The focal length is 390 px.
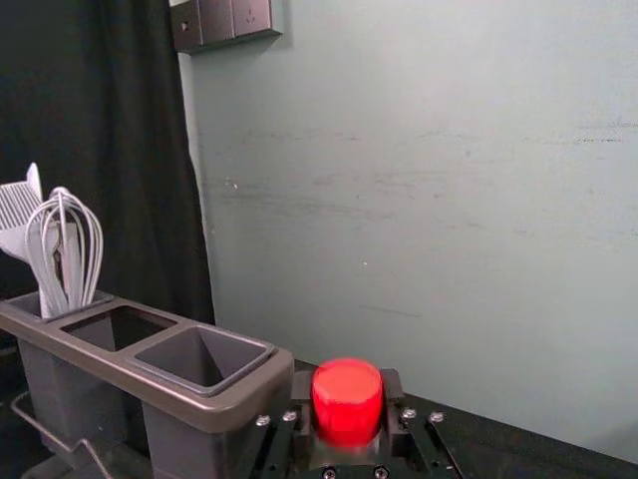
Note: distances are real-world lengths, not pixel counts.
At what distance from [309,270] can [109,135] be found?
1.638ft

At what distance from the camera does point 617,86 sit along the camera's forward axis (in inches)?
19.71

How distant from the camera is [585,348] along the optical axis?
1.931 feet

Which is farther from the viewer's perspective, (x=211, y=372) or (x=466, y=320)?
(x=466, y=320)

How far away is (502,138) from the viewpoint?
0.582 m

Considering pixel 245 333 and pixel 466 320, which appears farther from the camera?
pixel 245 333

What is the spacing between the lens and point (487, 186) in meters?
0.608

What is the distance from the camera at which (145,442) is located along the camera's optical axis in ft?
1.151

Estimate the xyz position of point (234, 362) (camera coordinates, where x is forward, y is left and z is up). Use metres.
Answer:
(0.228, 0.049, -0.071)

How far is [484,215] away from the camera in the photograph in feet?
2.033

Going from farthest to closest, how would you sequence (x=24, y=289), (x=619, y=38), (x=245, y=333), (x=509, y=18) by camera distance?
(x=245, y=333) > (x=24, y=289) > (x=509, y=18) > (x=619, y=38)

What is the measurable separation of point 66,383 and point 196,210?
0.667 meters

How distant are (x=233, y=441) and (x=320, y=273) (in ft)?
2.047

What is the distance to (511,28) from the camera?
54.4 centimetres

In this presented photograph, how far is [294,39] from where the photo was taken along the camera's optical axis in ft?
2.361

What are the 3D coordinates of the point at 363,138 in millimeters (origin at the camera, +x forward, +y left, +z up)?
(696, -80, 181)

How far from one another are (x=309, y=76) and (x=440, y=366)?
0.586 m

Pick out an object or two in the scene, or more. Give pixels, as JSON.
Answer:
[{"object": "red bottle cap", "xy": [348, 402]}]
